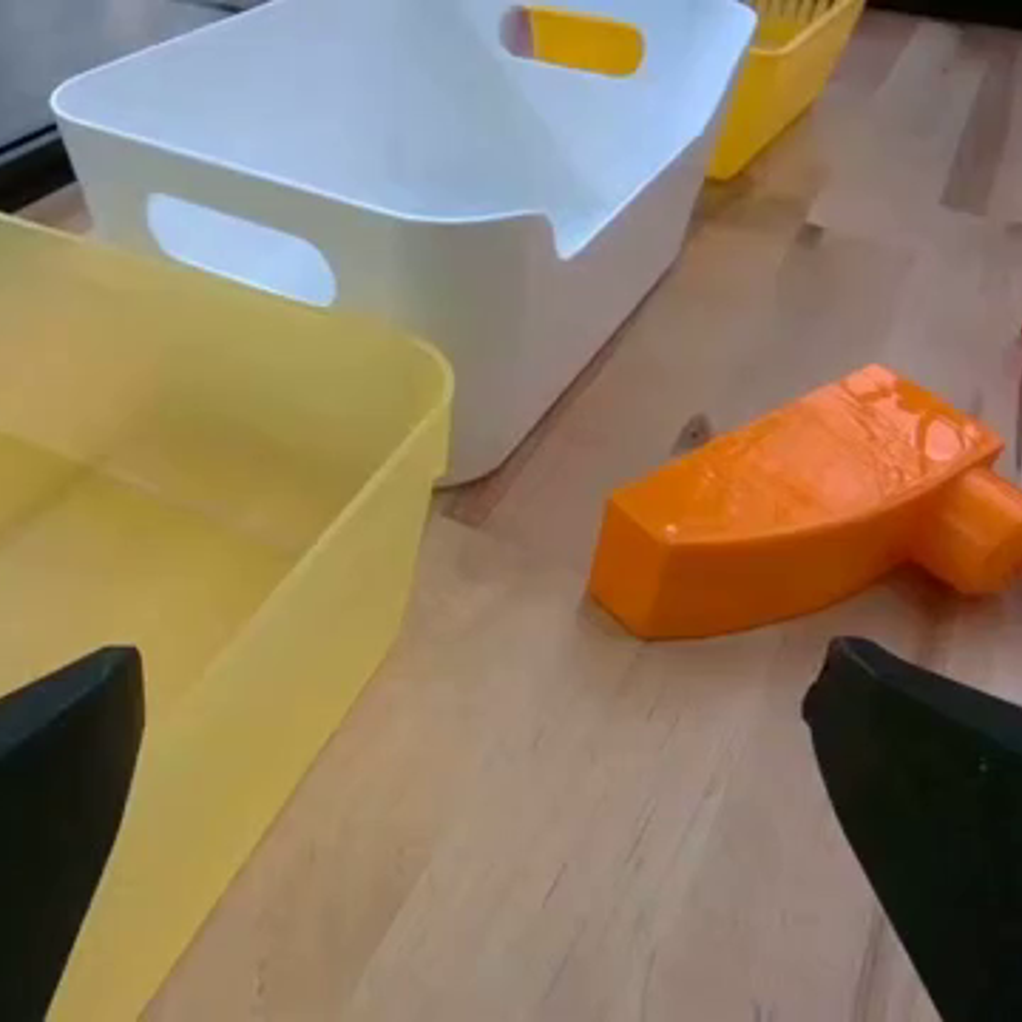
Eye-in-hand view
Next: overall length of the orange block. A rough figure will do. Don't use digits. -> Nine centimetres.
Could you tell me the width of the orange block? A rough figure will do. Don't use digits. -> Five centimetres.
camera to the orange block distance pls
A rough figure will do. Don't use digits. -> Twenty centimetres.
